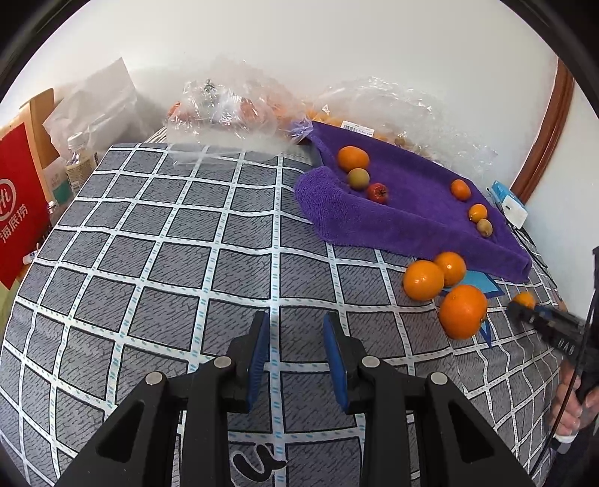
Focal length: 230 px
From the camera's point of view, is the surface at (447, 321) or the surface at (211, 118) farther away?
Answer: the surface at (211, 118)
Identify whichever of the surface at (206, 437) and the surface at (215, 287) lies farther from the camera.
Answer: the surface at (215, 287)
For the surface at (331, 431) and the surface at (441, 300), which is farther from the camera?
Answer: the surface at (441, 300)
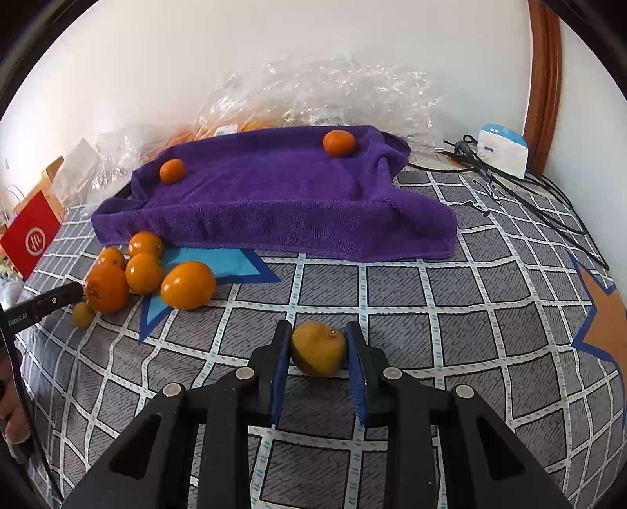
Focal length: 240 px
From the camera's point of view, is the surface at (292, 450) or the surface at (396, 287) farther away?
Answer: the surface at (396, 287)
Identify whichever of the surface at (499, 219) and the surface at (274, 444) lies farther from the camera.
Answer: the surface at (499, 219)
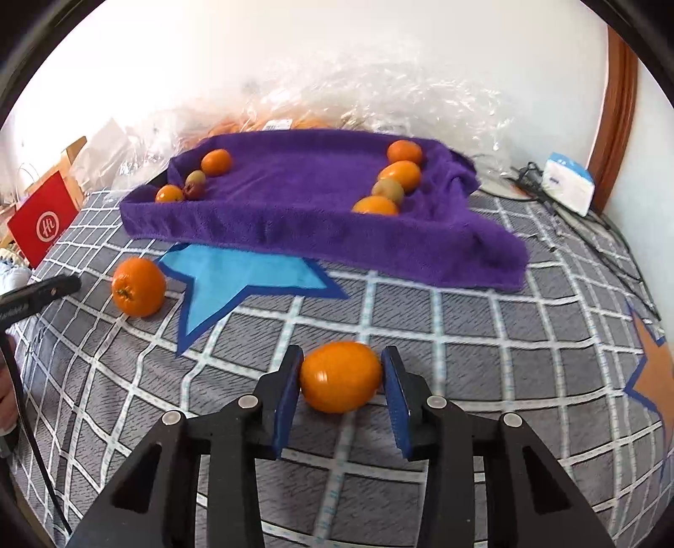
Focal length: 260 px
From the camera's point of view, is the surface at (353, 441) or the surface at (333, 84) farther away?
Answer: the surface at (333, 84)
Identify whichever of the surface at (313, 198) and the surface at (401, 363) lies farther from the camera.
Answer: the surface at (313, 198)
